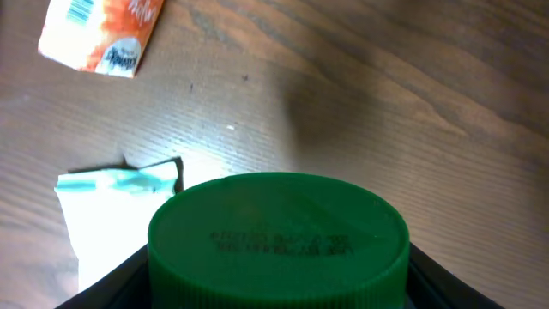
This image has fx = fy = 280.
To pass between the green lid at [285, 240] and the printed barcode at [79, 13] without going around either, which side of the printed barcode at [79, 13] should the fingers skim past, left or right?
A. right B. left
A
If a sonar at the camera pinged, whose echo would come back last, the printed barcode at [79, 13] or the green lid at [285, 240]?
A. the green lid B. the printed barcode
B
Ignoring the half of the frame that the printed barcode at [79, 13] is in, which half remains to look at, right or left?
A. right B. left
A
